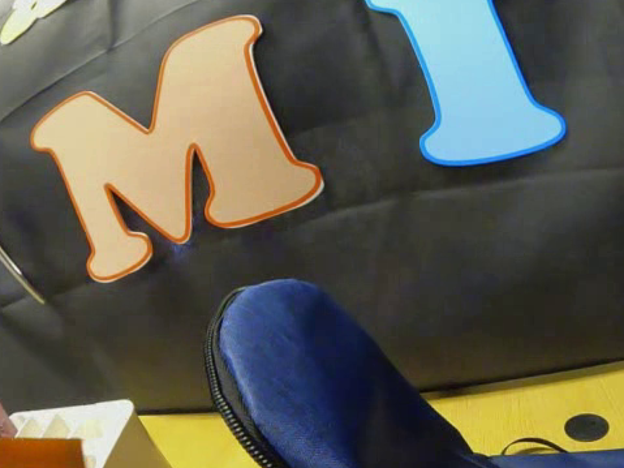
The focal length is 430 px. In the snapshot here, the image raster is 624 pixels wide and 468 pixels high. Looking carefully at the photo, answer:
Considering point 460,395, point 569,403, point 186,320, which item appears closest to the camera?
point 569,403

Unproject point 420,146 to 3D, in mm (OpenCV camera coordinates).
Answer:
(109, -109, 425)

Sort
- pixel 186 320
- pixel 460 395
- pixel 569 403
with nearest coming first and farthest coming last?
pixel 569 403 → pixel 460 395 → pixel 186 320

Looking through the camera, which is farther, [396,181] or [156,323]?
[156,323]

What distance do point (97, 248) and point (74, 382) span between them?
380mm

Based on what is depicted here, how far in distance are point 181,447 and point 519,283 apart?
589 millimetres

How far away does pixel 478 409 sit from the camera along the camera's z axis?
44.5 cm

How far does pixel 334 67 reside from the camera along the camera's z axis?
43.2 centimetres

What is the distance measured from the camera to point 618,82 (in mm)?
337

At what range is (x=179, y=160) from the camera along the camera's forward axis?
504mm

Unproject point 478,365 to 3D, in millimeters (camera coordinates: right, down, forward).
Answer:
(212, 185, 474)

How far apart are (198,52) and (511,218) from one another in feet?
1.42

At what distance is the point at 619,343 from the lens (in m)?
0.41

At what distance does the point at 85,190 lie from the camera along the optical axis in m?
0.56

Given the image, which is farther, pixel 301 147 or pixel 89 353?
pixel 89 353

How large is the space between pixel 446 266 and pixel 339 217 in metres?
0.14

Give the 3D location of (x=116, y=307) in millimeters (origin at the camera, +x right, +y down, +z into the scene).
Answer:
(-317, 112, 613)

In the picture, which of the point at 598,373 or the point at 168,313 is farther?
the point at 168,313

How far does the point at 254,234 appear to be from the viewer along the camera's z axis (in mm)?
505

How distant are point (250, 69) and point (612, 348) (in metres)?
0.59

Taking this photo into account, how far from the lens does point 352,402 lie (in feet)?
0.45

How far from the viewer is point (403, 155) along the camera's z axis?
0.43 m

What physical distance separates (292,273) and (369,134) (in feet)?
0.68
